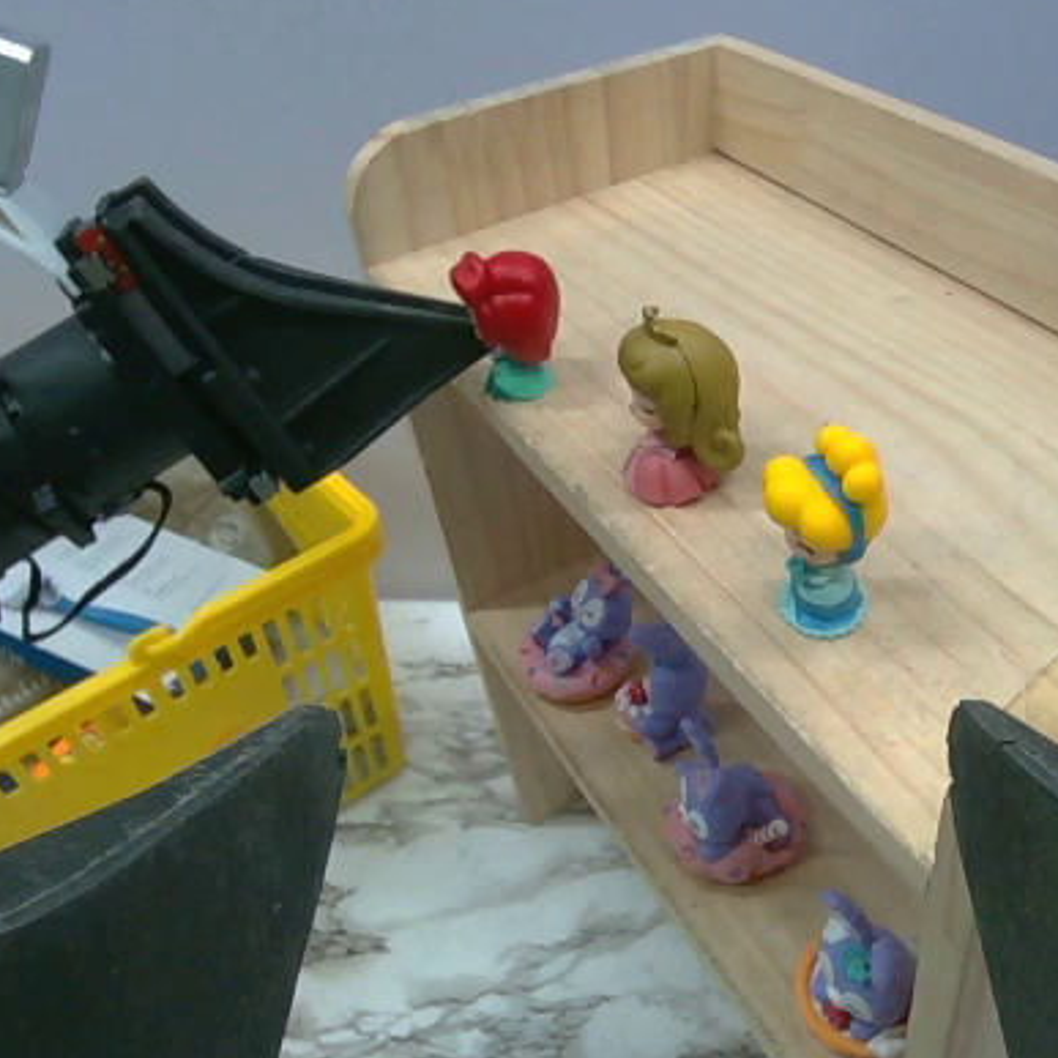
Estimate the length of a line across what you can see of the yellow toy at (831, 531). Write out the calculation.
Actual size ≈ 2.4 cm
Endpoints: (789, 537), (884, 524)
Size in pixels = √((884 - 789)² + (537 - 524)²) = 96 px
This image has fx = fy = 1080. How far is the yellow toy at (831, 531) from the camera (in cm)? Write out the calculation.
Depth = focal length × actual size / size in pixels = 1080 × 2.4 / 96 = 27.0 cm
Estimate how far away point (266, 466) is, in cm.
35.3
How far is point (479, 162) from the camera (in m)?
0.48
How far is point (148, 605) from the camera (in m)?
0.68
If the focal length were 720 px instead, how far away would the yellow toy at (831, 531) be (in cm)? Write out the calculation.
Depth = focal length × actual size / size in pixels = 720 × 2.4 / 96 = 18.0 cm
